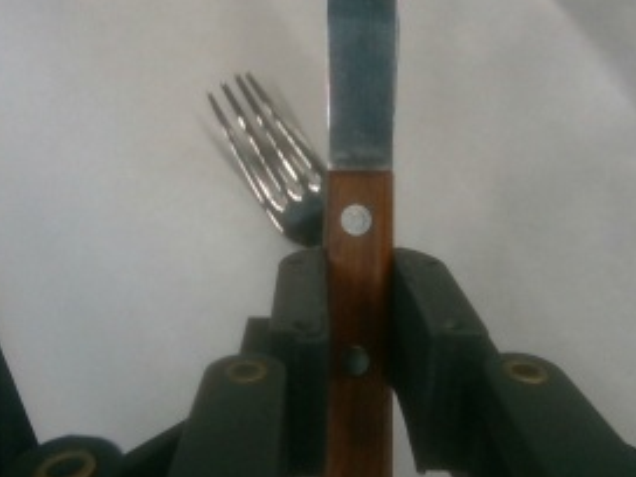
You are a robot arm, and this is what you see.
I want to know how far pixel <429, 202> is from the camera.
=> Roughly 16.5 cm from the viewpoint.
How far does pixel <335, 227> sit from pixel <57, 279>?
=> Roughly 11.6 cm.
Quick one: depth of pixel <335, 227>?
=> 9.1 cm from the camera.
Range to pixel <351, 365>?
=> It's about 8.9 cm away.
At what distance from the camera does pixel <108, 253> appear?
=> 16.6 cm, roughly.
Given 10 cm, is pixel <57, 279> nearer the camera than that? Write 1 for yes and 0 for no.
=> 0
